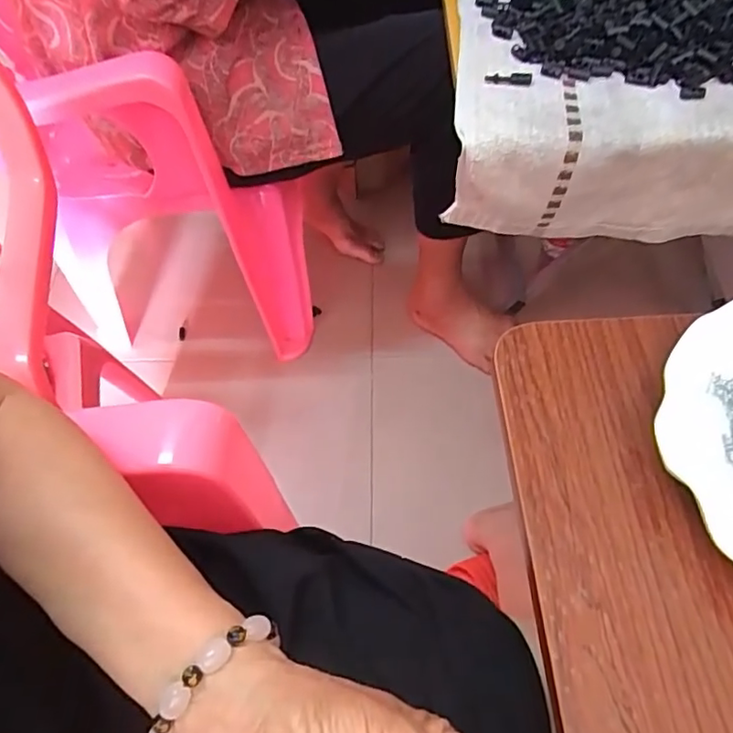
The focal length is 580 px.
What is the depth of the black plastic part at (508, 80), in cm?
51.7
